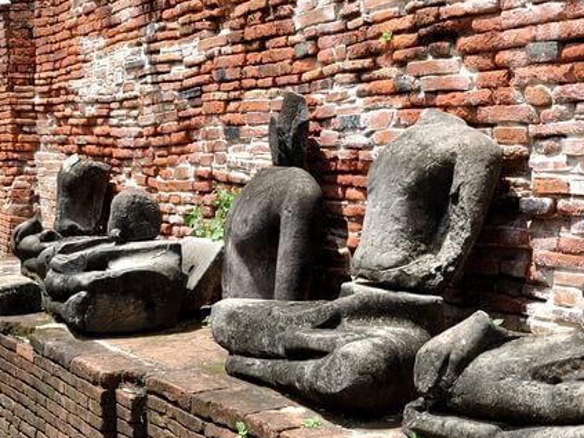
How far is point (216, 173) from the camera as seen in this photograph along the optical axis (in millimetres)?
6534

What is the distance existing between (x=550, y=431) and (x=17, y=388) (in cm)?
404

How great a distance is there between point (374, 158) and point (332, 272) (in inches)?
34.0

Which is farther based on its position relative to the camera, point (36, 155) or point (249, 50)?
point (36, 155)

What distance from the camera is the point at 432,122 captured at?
167 inches

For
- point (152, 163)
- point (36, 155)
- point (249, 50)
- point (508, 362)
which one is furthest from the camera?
point (36, 155)

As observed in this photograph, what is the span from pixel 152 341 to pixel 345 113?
1.65 m

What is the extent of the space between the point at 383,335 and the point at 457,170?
774 millimetres

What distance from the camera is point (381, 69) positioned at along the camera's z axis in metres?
4.92

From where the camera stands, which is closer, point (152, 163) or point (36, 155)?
point (152, 163)

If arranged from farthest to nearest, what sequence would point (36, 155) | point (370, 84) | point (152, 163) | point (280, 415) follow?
point (36, 155)
point (152, 163)
point (370, 84)
point (280, 415)

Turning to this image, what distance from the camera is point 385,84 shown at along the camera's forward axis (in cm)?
487

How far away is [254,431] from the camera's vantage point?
372 cm

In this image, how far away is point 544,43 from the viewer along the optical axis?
12.6ft

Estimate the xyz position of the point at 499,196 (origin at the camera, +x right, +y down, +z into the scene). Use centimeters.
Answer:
(90, -10, 409)

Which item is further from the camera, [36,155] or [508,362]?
[36,155]

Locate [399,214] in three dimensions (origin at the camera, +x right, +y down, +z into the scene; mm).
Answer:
(460, -18, 4033)

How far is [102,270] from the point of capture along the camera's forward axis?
5725 millimetres

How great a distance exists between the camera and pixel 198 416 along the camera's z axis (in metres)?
4.14

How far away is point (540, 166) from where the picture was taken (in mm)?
3908

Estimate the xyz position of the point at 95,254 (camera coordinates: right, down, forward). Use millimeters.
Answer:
(-1152, 211, 5837)

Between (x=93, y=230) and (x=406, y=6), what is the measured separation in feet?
11.9

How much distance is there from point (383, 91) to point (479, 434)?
2320 mm
